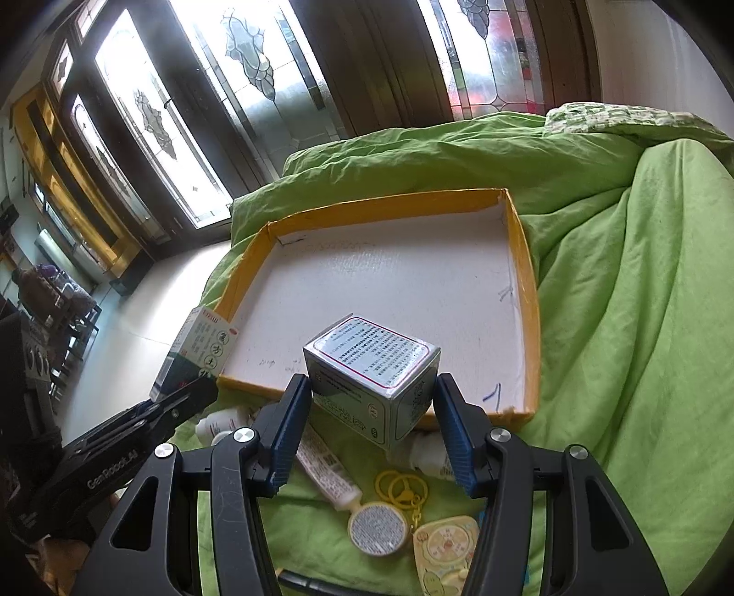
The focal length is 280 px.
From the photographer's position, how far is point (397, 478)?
18.0cm

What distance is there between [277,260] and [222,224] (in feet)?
4.930

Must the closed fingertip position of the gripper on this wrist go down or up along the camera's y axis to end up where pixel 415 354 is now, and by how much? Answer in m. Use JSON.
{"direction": "up", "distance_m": 0.020}

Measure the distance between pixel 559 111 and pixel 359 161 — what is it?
357mm

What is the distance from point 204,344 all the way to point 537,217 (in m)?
0.314

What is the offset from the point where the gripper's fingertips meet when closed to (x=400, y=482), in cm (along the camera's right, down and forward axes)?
(2.2, 9.1, 5.2)

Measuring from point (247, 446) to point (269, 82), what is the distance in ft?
4.132

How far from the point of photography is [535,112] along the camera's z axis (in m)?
0.675

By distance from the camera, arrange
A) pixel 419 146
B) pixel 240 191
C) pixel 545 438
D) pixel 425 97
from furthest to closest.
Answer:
pixel 240 191, pixel 425 97, pixel 419 146, pixel 545 438

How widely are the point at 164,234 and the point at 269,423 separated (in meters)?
2.411

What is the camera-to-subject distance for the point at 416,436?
0.582ft

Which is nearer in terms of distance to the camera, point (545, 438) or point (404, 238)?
point (545, 438)

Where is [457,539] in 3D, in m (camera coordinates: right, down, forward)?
(0.056, 0.148, 0.130)

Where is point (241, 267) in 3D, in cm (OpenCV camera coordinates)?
(-16.0, -5.3, 32.5)

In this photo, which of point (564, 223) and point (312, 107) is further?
point (312, 107)

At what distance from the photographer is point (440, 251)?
10.98 inches

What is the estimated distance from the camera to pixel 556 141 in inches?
9.30

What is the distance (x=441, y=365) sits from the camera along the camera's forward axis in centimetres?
21.5

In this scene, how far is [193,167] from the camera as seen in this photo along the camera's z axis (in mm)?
1212

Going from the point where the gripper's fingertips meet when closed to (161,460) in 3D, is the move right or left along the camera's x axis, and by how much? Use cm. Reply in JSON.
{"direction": "left", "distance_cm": 6.2}

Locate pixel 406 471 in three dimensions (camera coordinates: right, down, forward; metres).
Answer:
(0.027, 0.119, 0.183)

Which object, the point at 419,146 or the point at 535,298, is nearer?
the point at 535,298

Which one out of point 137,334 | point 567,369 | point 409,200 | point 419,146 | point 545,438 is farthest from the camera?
point 137,334

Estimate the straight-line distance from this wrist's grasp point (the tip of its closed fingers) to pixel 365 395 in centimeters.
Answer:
3.4

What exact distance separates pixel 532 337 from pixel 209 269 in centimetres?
173.0

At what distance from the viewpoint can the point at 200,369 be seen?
0.535ft

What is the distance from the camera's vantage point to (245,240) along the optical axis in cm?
41.1
